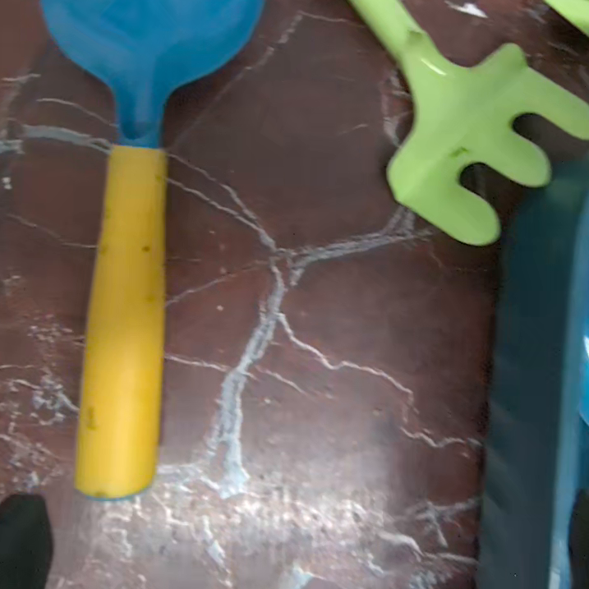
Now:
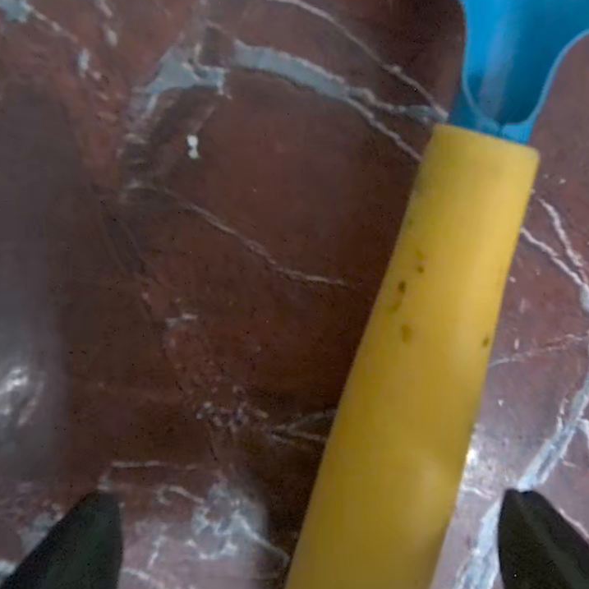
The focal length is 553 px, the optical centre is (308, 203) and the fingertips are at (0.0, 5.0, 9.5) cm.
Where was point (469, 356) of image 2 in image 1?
[136, 256]
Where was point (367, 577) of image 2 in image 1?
[102, 388]
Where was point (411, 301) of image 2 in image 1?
[105, 234]
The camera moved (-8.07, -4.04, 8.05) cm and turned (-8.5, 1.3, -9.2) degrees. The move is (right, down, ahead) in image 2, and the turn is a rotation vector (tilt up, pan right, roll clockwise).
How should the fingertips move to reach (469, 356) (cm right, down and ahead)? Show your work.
Same point in image 1: (136, 256)
Lens distortion: small
Corrected for the turn = (136, 256) rotated by (8.5, -1.3, 9.2) degrees = (122, 145)
Shift in x = 122 - 469 = -347 px
Pixels from centre = 122 - 308 = -186 px
Depth = (focal length · move right - pixels from centre · move ahead) / shift = (553 · (-8.07) - (-186) · 8.05) / (-347) = (-4462.71 - (-1497.3)) / (-347) = -2965.41 / (-347) = 8.5 cm
Right of the camera ≈ 2.5 cm
Down from the camera ≈ 2.2 cm
Offset = (right, down, depth) - fingertips = (2.5, 2.2, 8.5) - (0.0, 5.0, 9.5) = (2.5, -2.8, -1.0) cm
Between the fingers? no
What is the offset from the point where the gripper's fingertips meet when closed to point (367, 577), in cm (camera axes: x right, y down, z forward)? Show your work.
Same point in image 1: (102, 388)
Lens distortion: small
Corrected for the turn = (102, 388) rotated by (8.5, -1.3, 9.2) degrees = (75, 267)
Shift in y = 267 - 577 = -310 px
Pixels from centre = 267 - 203 = 64 px
Depth = (focal length · move down - pixels from centre · move ahead) / shift = (553 · (-4.04) - 64 · 8.05) / (-310) = (-2234.12 - 515.2) / (-310) = -2749.32 / (-310) = 8.9 cm
Right of the camera ≈ 0.9 cm
Down from the camera ≈ 5.6 cm
Offset = (right, down, depth) - fingertips = (0.9, 5.6, 8.9) - (0.0, 5.0, 9.5) = (0.9, 0.6, -0.6) cm
Between the fingers? yes
